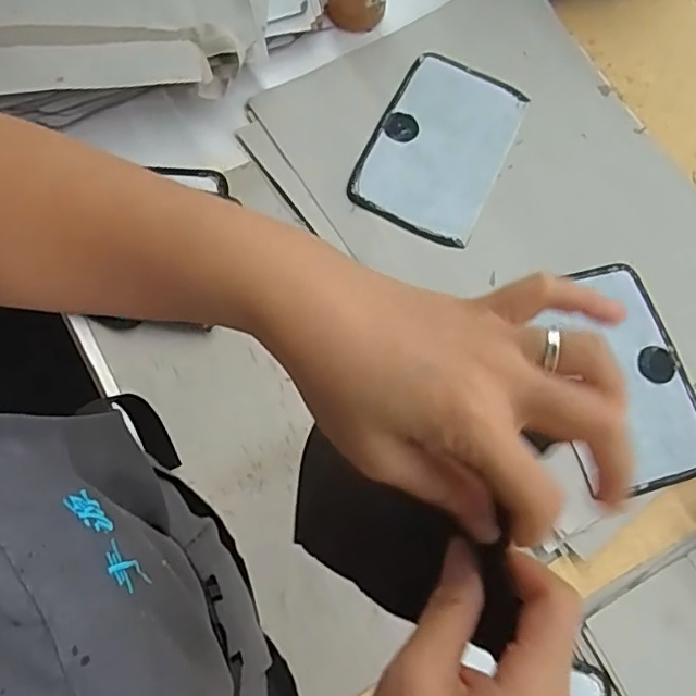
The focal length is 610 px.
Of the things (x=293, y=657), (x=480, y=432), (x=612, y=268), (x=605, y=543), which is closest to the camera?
(x=480, y=432)

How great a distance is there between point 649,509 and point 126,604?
50.3 centimetres

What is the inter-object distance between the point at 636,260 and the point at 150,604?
58.5 cm

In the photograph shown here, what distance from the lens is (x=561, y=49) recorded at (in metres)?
0.702

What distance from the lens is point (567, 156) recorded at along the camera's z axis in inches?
26.06

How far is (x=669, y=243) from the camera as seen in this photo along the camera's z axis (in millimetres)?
639

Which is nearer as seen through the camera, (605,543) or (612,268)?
(605,543)

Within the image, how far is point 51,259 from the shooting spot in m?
0.271

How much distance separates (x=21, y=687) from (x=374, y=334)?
136 mm

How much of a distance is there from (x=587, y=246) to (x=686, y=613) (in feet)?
1.164

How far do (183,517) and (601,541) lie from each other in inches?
14.32

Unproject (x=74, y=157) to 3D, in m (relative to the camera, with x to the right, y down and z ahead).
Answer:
(-0.112, -0.078, 0.250)

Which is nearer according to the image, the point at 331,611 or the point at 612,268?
the point at 331,611

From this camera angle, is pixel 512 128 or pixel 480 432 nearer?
pixel 480 432

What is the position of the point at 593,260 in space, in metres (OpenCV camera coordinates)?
(0.254, -0.091, 0.632)

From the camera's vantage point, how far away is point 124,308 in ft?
0.899

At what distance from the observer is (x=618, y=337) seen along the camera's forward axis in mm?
607

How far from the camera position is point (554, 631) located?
0.211m

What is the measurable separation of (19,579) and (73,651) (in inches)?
0.98

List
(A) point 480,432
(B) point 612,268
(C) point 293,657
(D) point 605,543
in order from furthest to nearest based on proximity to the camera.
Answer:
1. (B) point 612,268
2. (D) point 605,543
3. (C) point 293,657
4. (A) point 480,432

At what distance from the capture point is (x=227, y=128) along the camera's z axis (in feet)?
2.128

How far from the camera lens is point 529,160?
2.168 feet

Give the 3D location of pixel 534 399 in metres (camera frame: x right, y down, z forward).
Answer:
(0.063, 0.017, 0.205)
